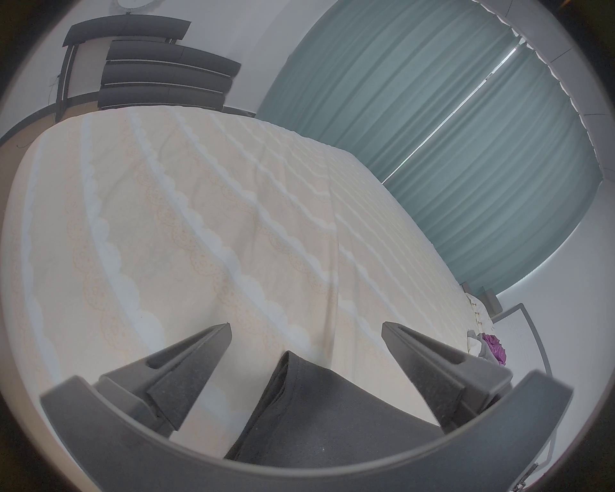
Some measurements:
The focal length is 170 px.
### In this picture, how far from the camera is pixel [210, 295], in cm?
11

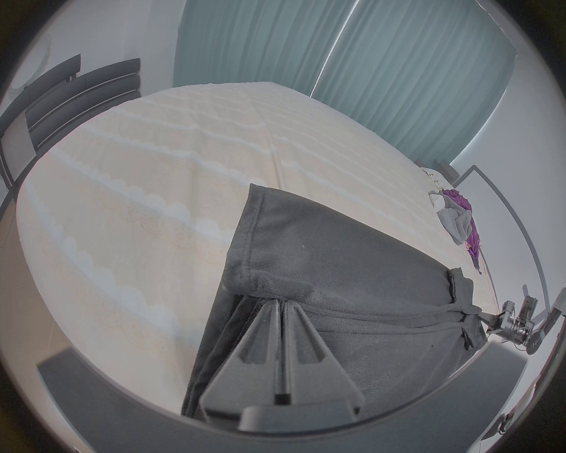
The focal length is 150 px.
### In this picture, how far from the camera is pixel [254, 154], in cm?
20

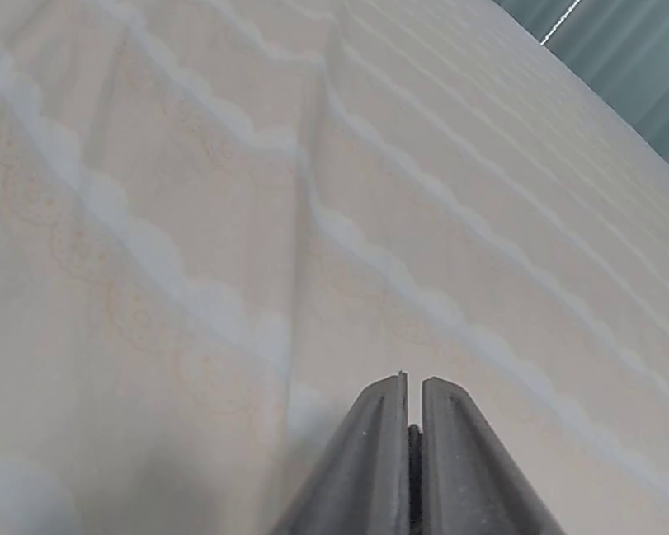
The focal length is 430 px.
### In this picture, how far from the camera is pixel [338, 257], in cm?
18

